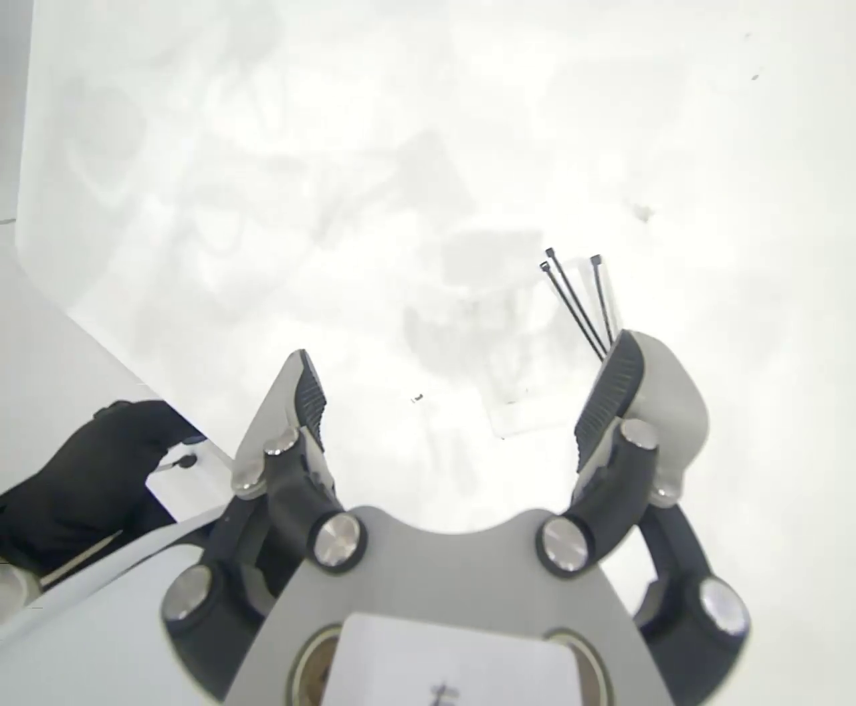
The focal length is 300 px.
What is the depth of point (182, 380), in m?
0.318
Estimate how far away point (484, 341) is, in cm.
22.6
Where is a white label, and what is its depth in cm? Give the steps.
Position in the image: (388, 660)
Endpoints: (334, 659), (574, 659)
Apparent size = 574 − 334 = 240 px
Physical size ≈ 3.6 cm
Depth = focal length × physical size / apparent size = 300 × 3.6 / 240 = 4.5 cm
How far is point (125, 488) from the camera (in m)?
0.673
